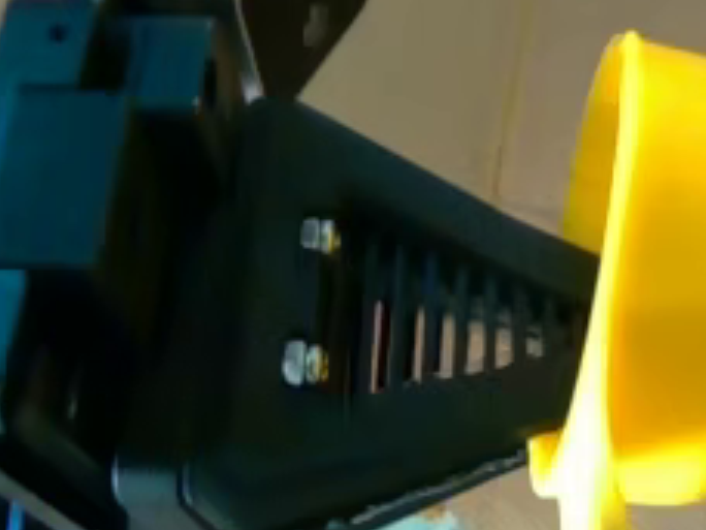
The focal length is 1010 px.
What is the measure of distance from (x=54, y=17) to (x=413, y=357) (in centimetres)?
7.1

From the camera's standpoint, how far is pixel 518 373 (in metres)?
0.148

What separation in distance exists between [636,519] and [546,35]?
40.3cm

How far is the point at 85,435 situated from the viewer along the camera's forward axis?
0.139 m

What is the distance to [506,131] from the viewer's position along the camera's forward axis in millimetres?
831

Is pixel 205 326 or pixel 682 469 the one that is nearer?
pixel 682 469

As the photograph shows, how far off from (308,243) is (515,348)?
35 millimetres

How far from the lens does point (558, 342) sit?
0.154 metres

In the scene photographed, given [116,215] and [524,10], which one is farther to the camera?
[524,10]

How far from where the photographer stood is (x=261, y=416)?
0.459 ft

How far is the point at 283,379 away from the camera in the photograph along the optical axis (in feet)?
0.469

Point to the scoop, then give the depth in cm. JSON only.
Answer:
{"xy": [704, 258], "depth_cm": 11.6}

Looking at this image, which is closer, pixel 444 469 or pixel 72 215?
pixel 72 215

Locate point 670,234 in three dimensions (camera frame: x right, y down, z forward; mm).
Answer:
(38, -4, 116)

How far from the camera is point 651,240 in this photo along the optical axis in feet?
0.378

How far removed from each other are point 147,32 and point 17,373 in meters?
0.054

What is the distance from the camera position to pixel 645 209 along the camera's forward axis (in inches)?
4.55

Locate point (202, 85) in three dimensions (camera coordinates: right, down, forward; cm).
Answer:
(-2.0, -2.5, 14.7)
